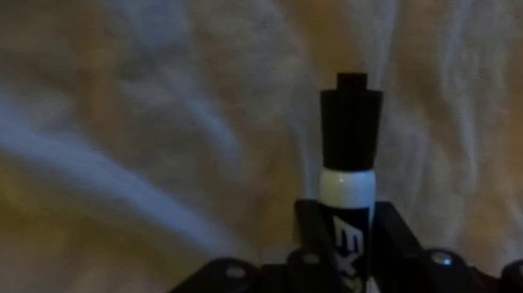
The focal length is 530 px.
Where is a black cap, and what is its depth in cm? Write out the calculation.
Pixel: (351, 103)
Opposite edges: (351, 73), (351, 171)
Apparent span = 171 - 73 = 98 px
Physical span ≈ 2.7 cm
Depth = focal length · physical span / apparent span = 530 · 2.7 / 98 = 14.6 cm
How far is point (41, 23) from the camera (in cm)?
13.8
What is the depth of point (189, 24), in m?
0.15
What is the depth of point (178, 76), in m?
0.15
